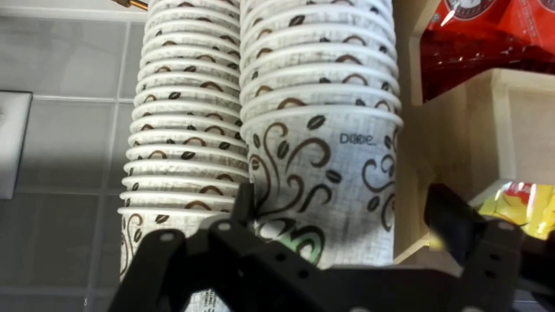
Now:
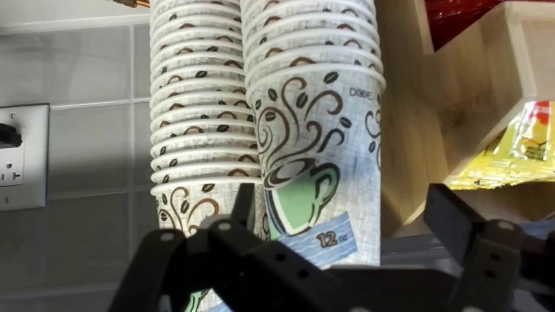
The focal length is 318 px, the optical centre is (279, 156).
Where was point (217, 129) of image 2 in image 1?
[182, 155]
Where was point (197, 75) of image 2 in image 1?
[169, 96]
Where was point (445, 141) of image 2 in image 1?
[419, 200]
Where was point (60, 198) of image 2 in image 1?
[29, 192]
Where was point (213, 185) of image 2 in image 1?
[167, 217]
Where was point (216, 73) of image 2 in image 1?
[190, 95]
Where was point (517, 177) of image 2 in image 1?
hidden
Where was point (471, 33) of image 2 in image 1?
[457, 94]
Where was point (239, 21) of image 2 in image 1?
[224, 42]
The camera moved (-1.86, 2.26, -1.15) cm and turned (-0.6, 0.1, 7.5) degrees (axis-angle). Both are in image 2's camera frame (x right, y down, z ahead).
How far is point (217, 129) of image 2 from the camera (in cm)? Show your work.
Match in image 1: (182, 155)
Lens distortion: small
Corrected for the turn = (182, 155) rotated by (0.6, -0.1, -7.5) degrees = (182, 164)
Shift in x = 182 - 217 = -35 px
Pixels from centre = 182 - 279 = -97 px
Depth = (focal length * move right - pixels from centre * move ahead) / shift = (318 * (-1.86) - (-97) * (-1.15)) / (-35) = (-591.48 - 111.55) / (-35) = -703.03 / (-35) = 20.1 cm
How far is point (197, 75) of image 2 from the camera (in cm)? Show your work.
Match in image 1: (169, 96)
Lens distortion: small
Corrected for the turn = (169, 96) rotated by (0.6, -0.1, -7.5) degrees = (161, 107)
Shift in x = 161 - 197 = -36 px
Pixels from centre = 161 - 279 = -118 px
Depth = (focal length * move right - pixels from centre * move ahead) / shift = (318 * (-1.86) - (-118) * (-1.15)) / (-36) = (-591.48 - 135.7) / (-36) = -727.18 / (-36) = 20.2 cm
